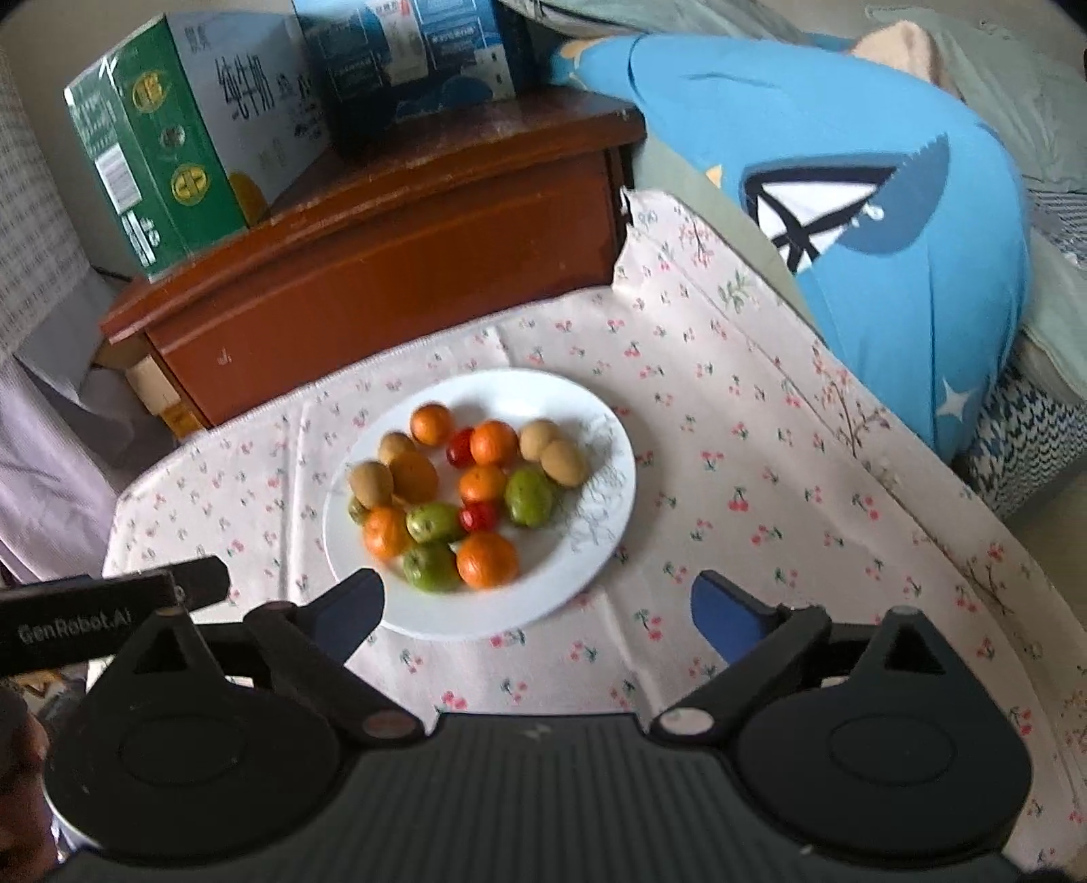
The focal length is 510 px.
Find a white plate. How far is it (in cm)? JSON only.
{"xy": [560, 556], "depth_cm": 27.4}
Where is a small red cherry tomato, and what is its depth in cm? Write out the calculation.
Pixel: (477, 516)
Opposite edges: (458, 517), (500, 516)
Span in the image = sqrt((500 - 458)^2 + (517 - 516)^2) = 42 px
True span: about 2.3 cm
Depth = focal length * true span / span in the image = 510 * 2.3 / 42 = 27.9 cm
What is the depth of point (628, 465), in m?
0.297
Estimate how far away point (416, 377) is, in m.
0.413
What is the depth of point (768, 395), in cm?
29.2
